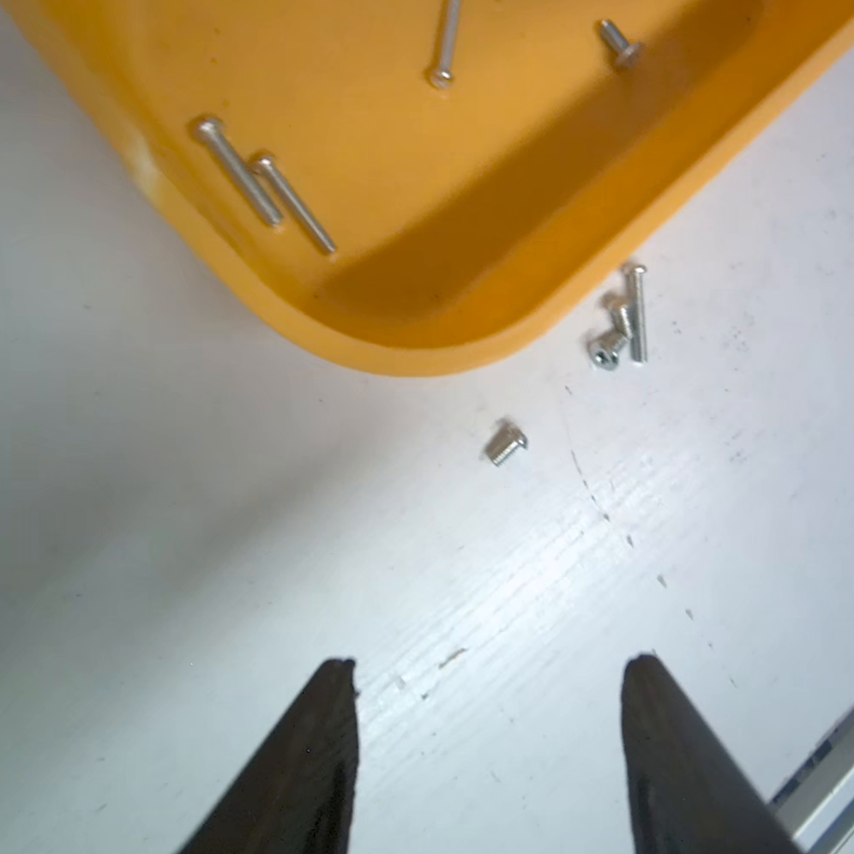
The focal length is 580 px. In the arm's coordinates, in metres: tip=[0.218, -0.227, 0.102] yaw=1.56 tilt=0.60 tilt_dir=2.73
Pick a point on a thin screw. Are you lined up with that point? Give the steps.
Thin screw: at (210, 130)
Going straight down, the gripper lands at: (423, 549)
Gap right in the image ≈ -0.064 m
Gap up in the image ≈ 0.118 m
Image right, in the arm's axes = (cos(yaw), sin(yaw)) = (cos(1.56), sin(1.56)) = (0.011, 1.000)
Image up, in the arm's axes = (-sin(yaw), cos(yaw)) = (-1.000, 0.011)
Move = gap right × image right + gap up × image up = -0.064 × (0.011, 1.000) + 0.118 × (-1.000, 0.011) = (-0.119, -0.063) m
New position = tip + move = (0.218, -0.227) + (-0.119, -0.063) = (0.099, -0.290) m
Length of the move = √((-0.119)² + (-0.063)²) = 0.135 m
Lined up (within 0.02 m)? 0.135 ≥ 0.02, so no
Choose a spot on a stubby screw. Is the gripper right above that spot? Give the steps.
Stubby screw: at (628, 51)
Going straight down, the gripper lands at: (423, 549)
Gap right in the image ≈ 0.070 m
Gap up in the image ≈ 0.160 m
Image right, in the arm's axes = (cos(yaw), sin(yaw)) = (cos(1.56), sin(1.56)) = (0.011, 1.000)
Image up, in the arm's axes = (-sin(yaw), cos(yaw)) = (-1.000, 0.011)
Move = gap right × image right + gap up × image up = 0.070 × (0.011, 1.000) + 0.160 × (-1.000, 0.011) = (-0.159, 0.072) m
New position = tip + move = (0.218, -0.227) + (-0.159, 0.072) = (0.059, -0.155) m
Length of the move = √((-0.159)² + 0.072²) = 0.175 m
Lined up (within 0.02 m)? 0.175 ≥ 0.02, so no
